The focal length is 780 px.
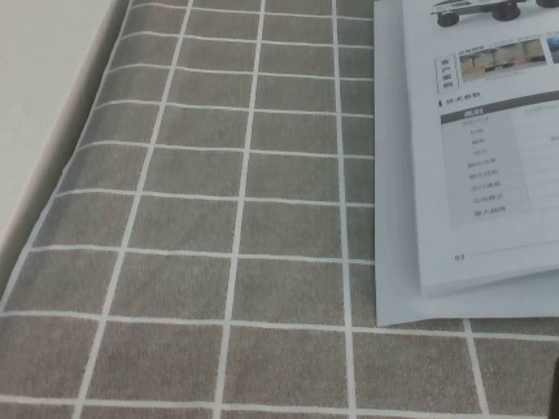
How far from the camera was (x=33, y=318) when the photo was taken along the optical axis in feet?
1.034

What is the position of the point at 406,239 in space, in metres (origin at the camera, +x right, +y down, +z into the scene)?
(0.058, 0.014, 0.352)

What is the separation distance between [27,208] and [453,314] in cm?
20.0

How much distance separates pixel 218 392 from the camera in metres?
0.290

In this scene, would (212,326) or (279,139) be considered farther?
(279,139)

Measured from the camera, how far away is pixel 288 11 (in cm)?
53.6

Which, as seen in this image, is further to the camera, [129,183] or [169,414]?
[129,183]

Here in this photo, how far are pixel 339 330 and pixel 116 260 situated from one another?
102mm

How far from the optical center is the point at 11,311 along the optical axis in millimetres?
317

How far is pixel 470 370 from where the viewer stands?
0.301 m

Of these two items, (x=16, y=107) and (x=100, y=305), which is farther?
(x=16, y=107)

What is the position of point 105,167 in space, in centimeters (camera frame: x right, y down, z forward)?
(-8.6, -2.1, 39.3)

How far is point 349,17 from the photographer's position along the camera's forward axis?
0.531 m

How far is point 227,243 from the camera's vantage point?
353 mm

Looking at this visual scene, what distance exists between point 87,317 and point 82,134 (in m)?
0.133

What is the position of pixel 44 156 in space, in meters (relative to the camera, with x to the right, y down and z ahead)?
(-0.118, -0.027, 0.399)

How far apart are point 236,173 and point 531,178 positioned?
0.468 feet

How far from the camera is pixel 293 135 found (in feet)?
1.380

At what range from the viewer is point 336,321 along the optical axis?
31.9cm

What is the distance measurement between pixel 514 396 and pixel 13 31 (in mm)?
370

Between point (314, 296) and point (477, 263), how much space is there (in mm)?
69
